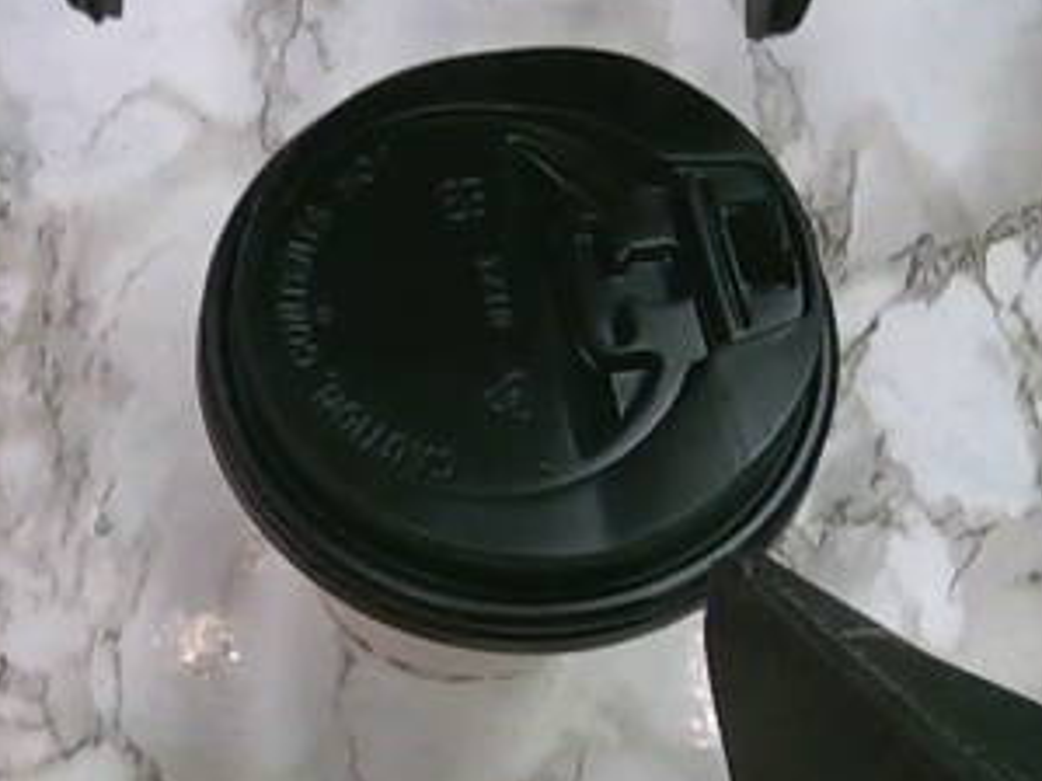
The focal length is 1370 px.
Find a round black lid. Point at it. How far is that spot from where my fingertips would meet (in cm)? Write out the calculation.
Where the fingertips would meet: pixel (323, 590), depth ≈ 14.9 cm
Round black lid: pixel (514, 350), depth ≈ 18.0 cm
Ahead = object depth - fingertip depth = 18.0 - 14.9 = 3.1 cm
Right of the fingertips ≈ 2.4 cm
Down from the fingertips ≈ -2.8 cm
Distance = √(ahead² + right² + down²) = √(3.1² + 2.4² + (-2.8)²) = 4.8 cm
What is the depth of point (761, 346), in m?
0.176
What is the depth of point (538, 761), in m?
0.282
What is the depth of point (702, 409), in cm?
17.3
